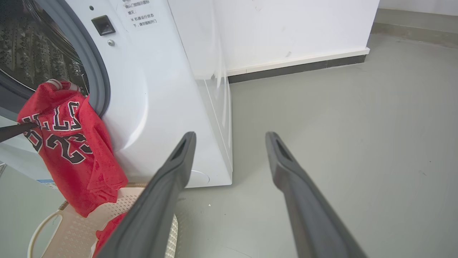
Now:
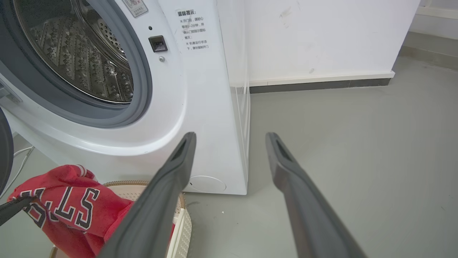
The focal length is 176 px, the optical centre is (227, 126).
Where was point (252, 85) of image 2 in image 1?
[231, 75]
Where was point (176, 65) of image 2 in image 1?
[128, 49]
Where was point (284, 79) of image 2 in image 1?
[262, 65]
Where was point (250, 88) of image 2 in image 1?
[229, 77]
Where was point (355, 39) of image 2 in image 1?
[327, 17]
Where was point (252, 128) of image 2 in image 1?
[234, 118]
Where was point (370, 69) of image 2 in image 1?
[345, 48]
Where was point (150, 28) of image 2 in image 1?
[91, 8]
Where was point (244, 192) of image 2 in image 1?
[229, 182]
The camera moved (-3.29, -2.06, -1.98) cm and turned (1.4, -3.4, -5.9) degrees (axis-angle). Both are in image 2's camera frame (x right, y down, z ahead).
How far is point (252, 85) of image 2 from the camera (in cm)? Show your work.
Match in image 1: (231, 75)
Lens distortion: small
Corrected for the turn = (231, 75) rotated by (-1.4, 3.4, 5.9) degrees = (246, 81)
Shift in x = 246 - 252 = -6 px, too small to triangulate
Estimated depth: about 93.3 cm
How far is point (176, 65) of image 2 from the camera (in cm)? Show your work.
Match in image 1: (128, 49)
Lens distortion: small
Corrected for the turn = (128, 49) rotated by (-1.4, 3.4, 5.9) degrees = (150, 47)
Shift in x = 150 - 176 = -26 px
Pixels from centre = 150 - 227 = -77 px
Depth = (focal length * move right - pixels from centre * move ahead) / shift = (176 * (-3.29) - (-77) * (-1.98)) / (-26) = (-579.04 - 152.46) / (-26) = -731.5 / (-26) = 28.1 cm
